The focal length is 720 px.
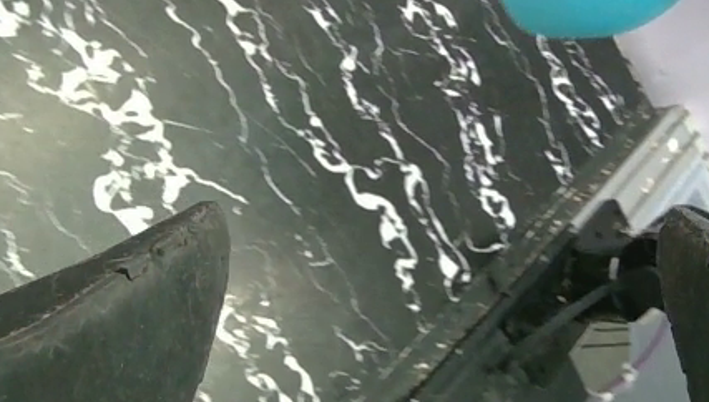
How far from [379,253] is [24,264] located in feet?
0.755

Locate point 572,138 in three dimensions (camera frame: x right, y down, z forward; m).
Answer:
(0.213, -0.060, 0.677)

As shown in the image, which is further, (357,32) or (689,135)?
(689,135)

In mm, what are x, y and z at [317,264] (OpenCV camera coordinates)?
(-23, 42, 505)

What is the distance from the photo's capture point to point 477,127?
60.7cm

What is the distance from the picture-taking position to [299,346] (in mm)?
490

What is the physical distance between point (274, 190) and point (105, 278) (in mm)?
390

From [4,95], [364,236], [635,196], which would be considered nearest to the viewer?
[4,95]

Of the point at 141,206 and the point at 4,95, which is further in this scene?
the point at 141,206

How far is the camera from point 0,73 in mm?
412

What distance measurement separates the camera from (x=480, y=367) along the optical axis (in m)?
0.576

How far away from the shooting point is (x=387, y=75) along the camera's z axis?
0.561 meters

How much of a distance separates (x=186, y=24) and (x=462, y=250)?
27.0 cm

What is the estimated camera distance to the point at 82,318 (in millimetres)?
96

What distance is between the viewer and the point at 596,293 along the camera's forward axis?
583mm

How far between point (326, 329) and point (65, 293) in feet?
1.343

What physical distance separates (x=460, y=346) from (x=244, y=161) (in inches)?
8.78

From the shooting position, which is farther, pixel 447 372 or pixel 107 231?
pixel 447 372

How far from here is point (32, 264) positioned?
1.345ft

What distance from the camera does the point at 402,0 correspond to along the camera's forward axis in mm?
579

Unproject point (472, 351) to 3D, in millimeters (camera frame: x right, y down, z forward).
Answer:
(95, 117, 571)

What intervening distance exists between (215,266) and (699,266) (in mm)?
91

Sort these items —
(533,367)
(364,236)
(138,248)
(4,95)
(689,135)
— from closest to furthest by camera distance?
(138,248) < (4,95) < (364,236) < (533,367) < (689,135)
